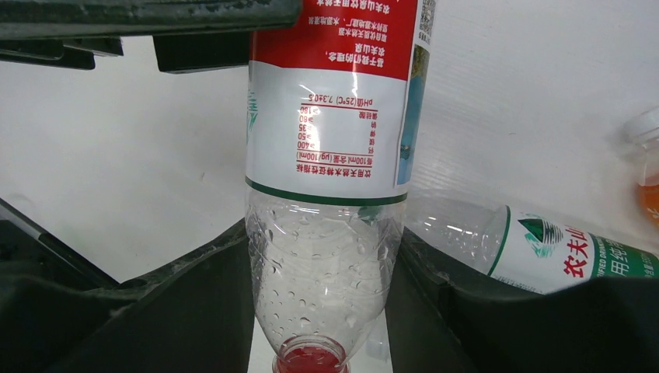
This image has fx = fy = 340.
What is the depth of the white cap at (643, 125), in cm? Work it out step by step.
True span ≈ 1.7 cm
Edge pixels: (639, 115), (650, 139)
Span in the image = sqrt((650 - 639)^2 + (139 - 115)^2) = 26 px
Depth = focal length * true span / span in the image = 340 * 1.7 / 26 = 22.2 cm
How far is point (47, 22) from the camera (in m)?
0.063
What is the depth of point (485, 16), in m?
0.291
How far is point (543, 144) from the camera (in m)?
0.272
